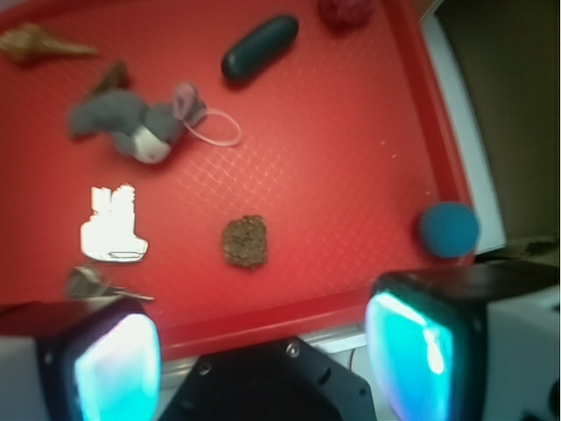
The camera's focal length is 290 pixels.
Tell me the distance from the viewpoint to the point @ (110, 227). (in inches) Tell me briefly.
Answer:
7.9in, roughly.
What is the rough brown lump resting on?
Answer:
A red tray
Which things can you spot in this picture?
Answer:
Grey plush toy, spiral shell, dark green capsule-shaped object, blue ball, reddish ball, brown lump, white cutout-like shape, red tray, gripper fingers
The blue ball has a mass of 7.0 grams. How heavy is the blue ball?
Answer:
The blue ball has a mass of 7.0 grams.
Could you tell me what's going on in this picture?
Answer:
A gripper with two glowing, bluish fingertips is held over a red surface scattered with small objects, including a grey plush toy, a shell and a blue ball.
